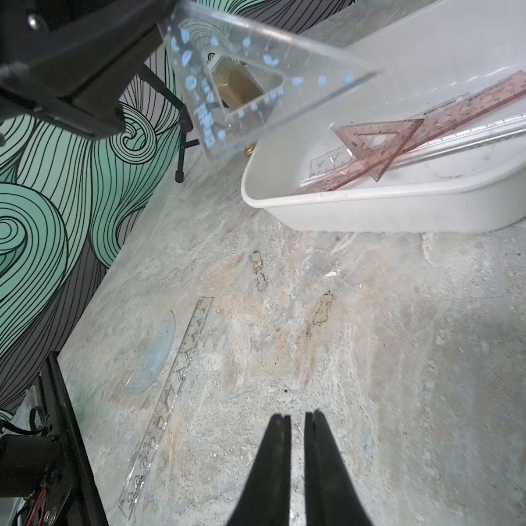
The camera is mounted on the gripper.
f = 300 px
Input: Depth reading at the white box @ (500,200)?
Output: About 15.4 centimetres from the camera.
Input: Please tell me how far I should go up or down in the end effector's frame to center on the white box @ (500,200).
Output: About 4.5 centimetres up.
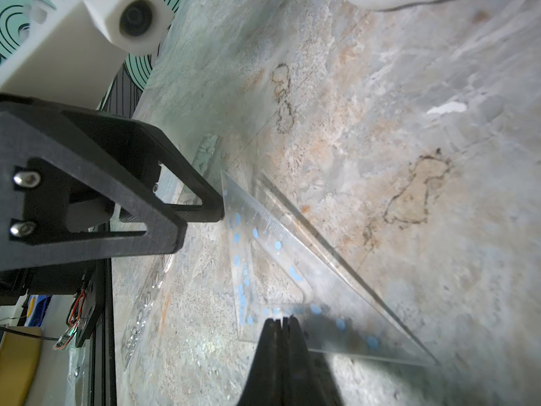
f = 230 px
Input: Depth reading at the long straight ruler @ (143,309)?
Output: About 20.8 centimetres from the camera.
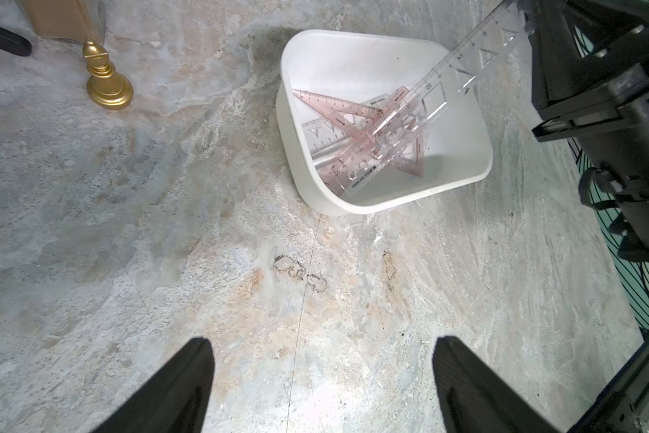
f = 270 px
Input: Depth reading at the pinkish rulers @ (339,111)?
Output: About 31.5 centimetres from the camera.
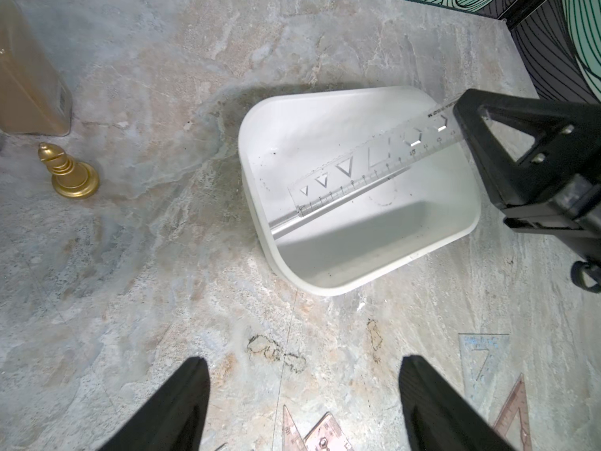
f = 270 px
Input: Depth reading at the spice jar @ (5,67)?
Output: About 15.3 centimetres from the camera.
